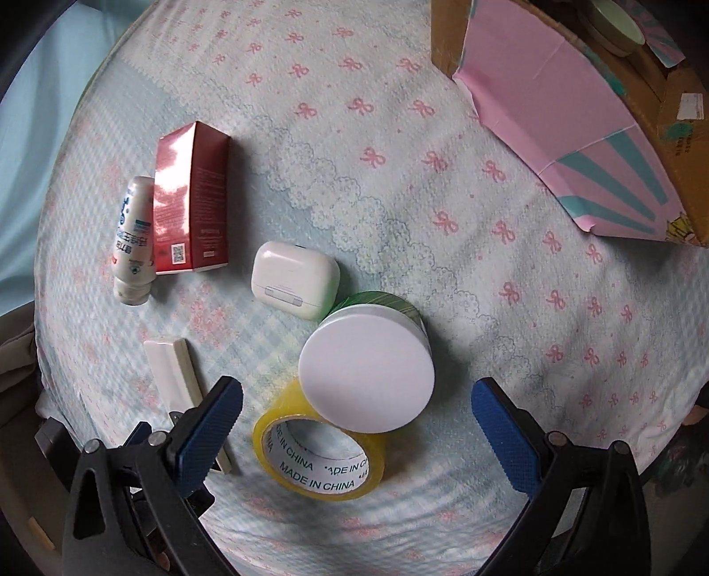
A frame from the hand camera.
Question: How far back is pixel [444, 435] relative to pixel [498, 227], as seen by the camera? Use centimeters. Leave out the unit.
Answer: 3.2

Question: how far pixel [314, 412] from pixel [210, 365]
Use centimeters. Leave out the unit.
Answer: 11.5

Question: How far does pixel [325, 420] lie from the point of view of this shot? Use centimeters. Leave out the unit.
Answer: 15.2

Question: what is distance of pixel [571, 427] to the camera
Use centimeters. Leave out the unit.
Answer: 15.7

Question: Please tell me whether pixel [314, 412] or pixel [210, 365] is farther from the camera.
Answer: pixel [210, 365]

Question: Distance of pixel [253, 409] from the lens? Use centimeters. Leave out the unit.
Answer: 21.0

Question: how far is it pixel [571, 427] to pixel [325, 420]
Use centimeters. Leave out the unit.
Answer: 20.3

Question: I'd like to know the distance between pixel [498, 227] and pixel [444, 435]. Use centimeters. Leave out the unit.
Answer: 15.3

